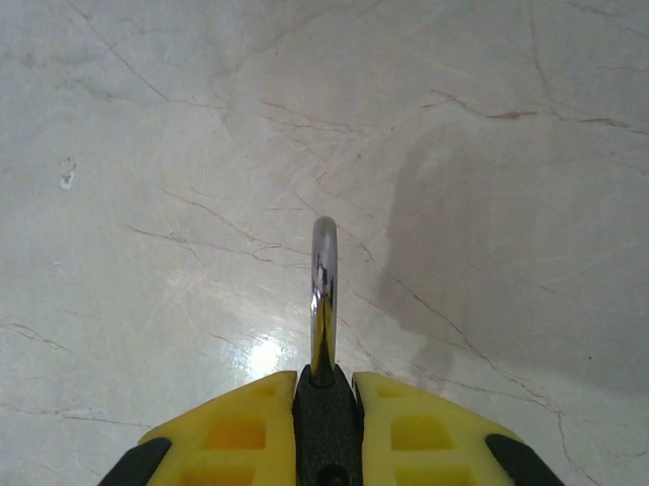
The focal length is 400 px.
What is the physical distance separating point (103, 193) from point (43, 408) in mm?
104

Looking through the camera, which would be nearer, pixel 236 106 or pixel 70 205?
pixel 236 106

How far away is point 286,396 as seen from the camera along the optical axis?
78 millimetres

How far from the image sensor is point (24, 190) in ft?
0.533

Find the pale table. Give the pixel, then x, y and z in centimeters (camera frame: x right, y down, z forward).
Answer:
(152,152), at (-6.1, -3.4, 14.4)

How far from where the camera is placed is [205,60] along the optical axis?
134mm

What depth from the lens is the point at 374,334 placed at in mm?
131

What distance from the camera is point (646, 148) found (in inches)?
4.12

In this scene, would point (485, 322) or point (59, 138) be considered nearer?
point (485, 322)

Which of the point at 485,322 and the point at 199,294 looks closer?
the point at 485,322

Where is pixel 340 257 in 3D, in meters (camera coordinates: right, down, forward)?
(0.007, 0.004, 0.131)

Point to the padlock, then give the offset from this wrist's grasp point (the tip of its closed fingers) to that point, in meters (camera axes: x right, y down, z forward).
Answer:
[326,420], offset (0.000, -0.002, -0.019)

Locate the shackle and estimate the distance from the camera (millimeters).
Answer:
(323, 289), 93 millimeters

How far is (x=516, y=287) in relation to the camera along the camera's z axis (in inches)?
4.63

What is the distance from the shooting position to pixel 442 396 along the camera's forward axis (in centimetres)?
12.8

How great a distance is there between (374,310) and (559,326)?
54 millimetres

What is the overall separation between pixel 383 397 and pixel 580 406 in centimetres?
7.8

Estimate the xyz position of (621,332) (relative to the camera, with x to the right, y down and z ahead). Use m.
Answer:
(0.085, 0.025, 0.112)

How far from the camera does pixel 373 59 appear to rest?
0.120 m

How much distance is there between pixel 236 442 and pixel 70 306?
0.417ft
